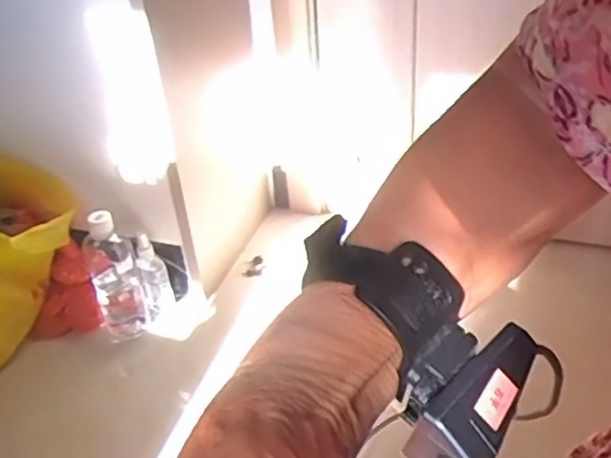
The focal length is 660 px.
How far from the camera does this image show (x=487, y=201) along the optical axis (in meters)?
0.279

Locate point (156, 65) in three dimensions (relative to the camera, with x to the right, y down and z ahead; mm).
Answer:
(-252, -277, 1117)

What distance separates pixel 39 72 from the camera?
99.7cm

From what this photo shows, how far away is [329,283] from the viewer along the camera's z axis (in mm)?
256

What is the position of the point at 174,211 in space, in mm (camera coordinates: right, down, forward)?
(-184, -25, 929)

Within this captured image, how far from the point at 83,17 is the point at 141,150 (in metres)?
0.503

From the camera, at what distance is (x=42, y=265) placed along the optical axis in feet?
3.141

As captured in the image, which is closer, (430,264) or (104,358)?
(430,264)

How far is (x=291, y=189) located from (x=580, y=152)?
94.9cm

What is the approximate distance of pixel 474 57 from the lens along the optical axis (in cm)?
97.2

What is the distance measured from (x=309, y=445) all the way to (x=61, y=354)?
2.715ft

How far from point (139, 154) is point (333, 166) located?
1.402 ft

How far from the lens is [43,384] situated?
91.9 cm

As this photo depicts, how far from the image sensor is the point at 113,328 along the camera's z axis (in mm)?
973

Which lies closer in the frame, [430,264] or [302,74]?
[430,264]

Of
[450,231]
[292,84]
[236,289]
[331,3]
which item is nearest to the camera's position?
[450,231]

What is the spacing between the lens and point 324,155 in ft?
3.901

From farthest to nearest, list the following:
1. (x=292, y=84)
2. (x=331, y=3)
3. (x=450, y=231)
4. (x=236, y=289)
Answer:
(x=292, y=84) > (x=236, y=289) > (x=331, y=3) > (x=450, y=231)

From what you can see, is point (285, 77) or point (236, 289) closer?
point (236, 289)

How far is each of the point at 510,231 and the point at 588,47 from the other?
76 millimetres

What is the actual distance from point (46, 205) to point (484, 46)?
0.727 m

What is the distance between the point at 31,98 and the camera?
1.065 metres

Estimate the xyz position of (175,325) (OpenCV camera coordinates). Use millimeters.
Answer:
(-201, 149, 1021)
